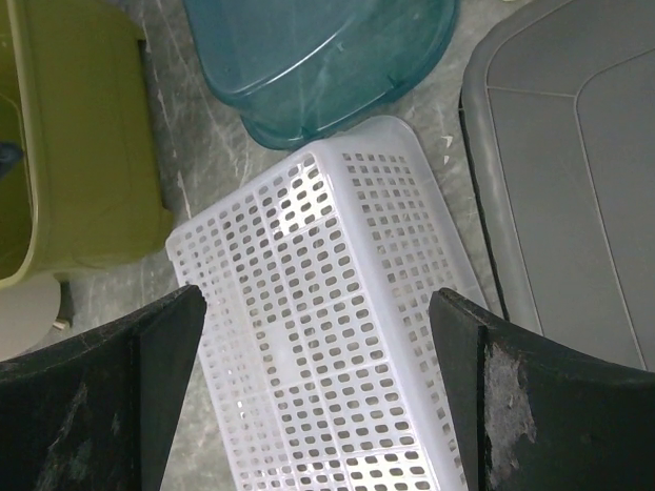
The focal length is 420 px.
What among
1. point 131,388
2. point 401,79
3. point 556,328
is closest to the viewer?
point 131,388

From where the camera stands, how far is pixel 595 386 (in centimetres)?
6.1

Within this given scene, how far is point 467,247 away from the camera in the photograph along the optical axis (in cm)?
34.0

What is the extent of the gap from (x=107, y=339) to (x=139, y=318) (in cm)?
1.6

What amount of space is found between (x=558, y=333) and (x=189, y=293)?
0.737 ft

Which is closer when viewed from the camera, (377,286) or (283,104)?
(377,286)

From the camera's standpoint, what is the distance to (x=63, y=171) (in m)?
0.406

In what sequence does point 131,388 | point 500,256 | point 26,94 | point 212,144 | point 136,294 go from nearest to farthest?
point 131,388, point 500,256, point 26,94, point 212,144, point 136,294

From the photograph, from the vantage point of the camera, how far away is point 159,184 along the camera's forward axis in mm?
522

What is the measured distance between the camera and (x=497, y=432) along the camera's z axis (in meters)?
0.094

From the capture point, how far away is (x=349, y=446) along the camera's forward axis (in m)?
0.289

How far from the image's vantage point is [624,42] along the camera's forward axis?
231 millimetres

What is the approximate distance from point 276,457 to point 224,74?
0.332 m

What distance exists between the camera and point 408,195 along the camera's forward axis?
323 millimetres

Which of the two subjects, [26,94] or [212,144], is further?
[212,144]

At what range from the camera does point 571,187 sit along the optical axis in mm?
246

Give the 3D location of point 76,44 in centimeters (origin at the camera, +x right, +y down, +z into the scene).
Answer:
(-27.8, -22.2, 45.5)

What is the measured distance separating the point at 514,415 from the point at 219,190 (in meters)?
0.449

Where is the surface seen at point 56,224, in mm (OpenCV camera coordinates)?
(-265, -21, 404)

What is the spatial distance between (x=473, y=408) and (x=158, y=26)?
0.607 meters

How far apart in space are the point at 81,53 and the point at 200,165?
0.174 meters

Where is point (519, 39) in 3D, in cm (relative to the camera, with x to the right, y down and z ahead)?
(12.2, -13.1, 25.9)

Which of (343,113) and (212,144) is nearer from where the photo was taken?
(343,113)
